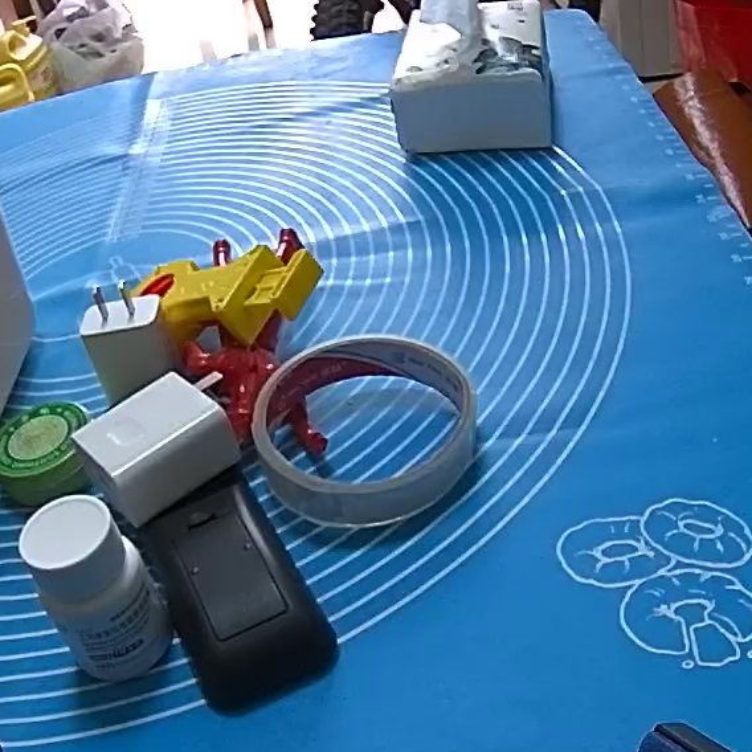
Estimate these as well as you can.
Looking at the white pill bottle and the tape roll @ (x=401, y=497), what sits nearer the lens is the white pill bottle.
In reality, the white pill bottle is 4 cm wide.
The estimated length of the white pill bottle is 7 cm.
